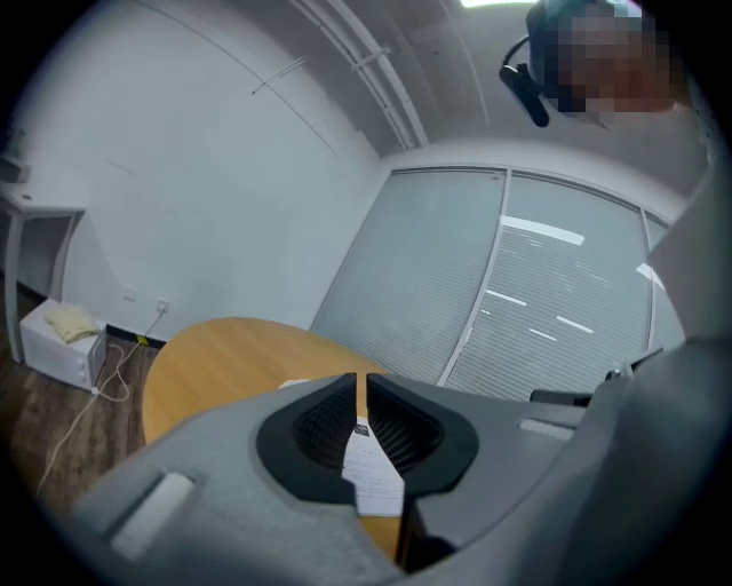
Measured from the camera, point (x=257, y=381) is 34.9 centimetres away.
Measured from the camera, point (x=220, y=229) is 93.3 centimetres away.
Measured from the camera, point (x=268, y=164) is 101.8 centimetres away.
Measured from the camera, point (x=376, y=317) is 117.2 centimetres away.
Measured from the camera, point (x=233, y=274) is 107.1 centimetres away.
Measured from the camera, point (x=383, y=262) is 129.5 centimetres away.
